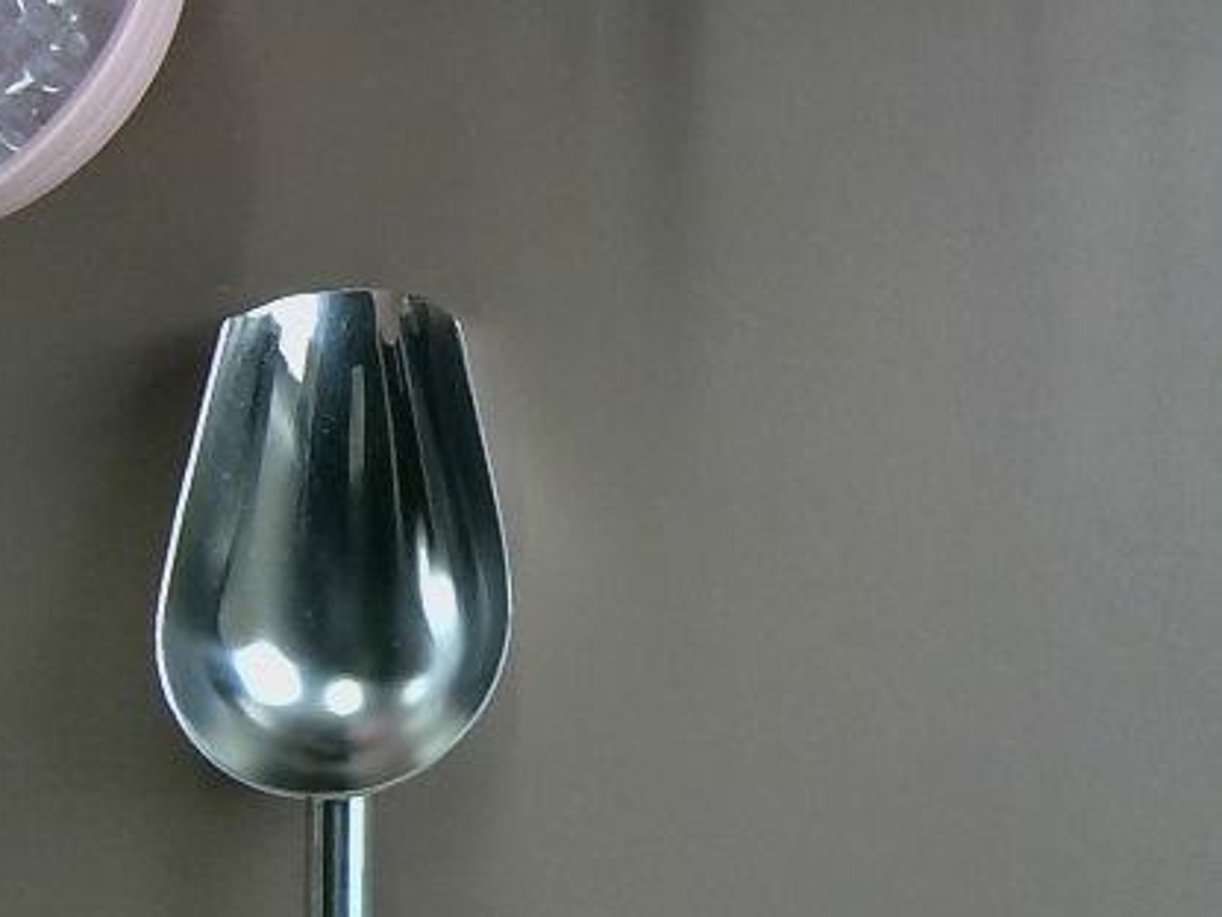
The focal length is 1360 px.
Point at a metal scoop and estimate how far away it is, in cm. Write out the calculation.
Position in the image: (339, 586)
Opposite edges: (171, 703), (483, 703)
Size in pixels = 483 - 171 = 312 px
True size ~ 8.4 cm
Distance = focal length * true size / size in pixels = 1360 * 8.4 / 312 = 36.6 cm
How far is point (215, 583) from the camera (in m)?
0.381
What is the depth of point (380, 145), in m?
0.419
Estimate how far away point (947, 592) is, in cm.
42.1
